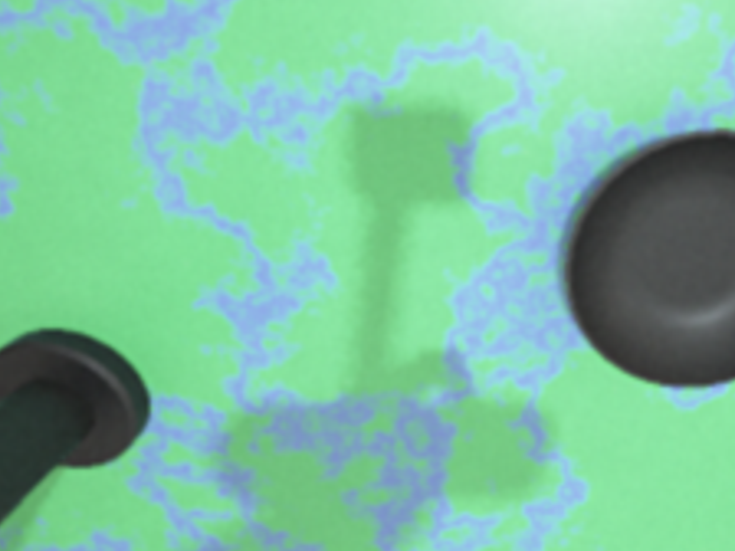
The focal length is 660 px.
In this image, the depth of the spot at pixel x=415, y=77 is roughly 34 cm.
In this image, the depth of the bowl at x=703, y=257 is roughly 34 cm.
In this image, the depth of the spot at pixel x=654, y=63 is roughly 31 cm.
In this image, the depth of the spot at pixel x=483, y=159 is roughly 35 cm.
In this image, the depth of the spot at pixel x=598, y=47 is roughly 32 cm.
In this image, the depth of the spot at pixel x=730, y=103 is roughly 31 cm.
